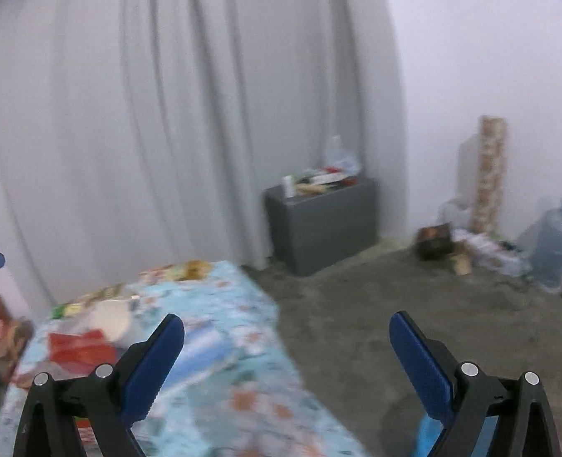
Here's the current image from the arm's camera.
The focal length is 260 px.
- need distance the spot at pixel (x=322, y=174) to the spot at pixel (x=383, y=138)
A: 0.65 metres
B: 0.41 metres
- B
- Estimate the distance from the camera to the spot at pixel (x=190, y=244).
A: 1.23 metres
B: 0.40 metres
C: 2.14 metres
D: 0.70 metres
- A
- How far back from the lens is the spot at pixel (x=368, y=300)?
A: 2.05 metres
B: 1.06 metres
C: 0.55 metres
D: 3.96 metres
- B
- depth from camera for the spot at pixel (x=322, y=174)
A: 1.42 metres
B: 2.66 metres
- A
